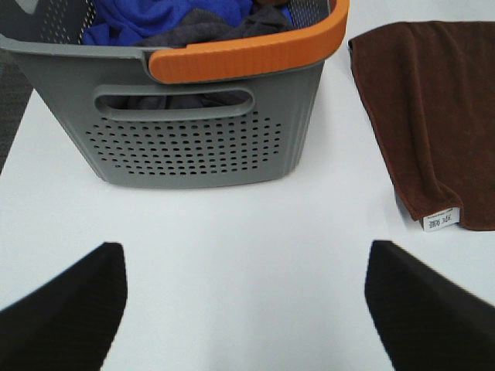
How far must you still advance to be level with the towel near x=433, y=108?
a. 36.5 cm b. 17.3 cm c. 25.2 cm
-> a. 36.5 cm
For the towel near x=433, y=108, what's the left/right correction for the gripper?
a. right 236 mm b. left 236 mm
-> a. right 236 mm
